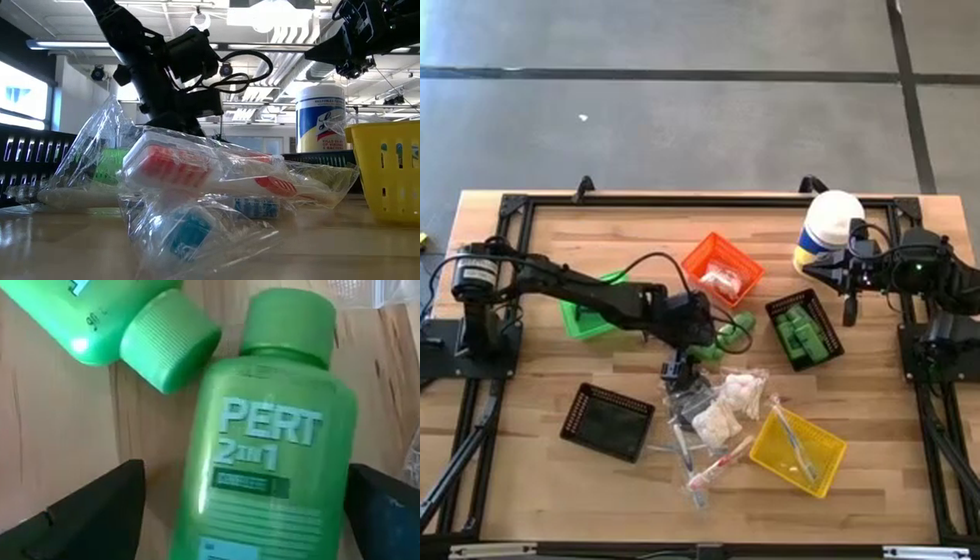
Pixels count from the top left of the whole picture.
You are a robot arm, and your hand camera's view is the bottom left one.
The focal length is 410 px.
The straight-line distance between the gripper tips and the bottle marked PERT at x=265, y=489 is 3.2 centimeters.
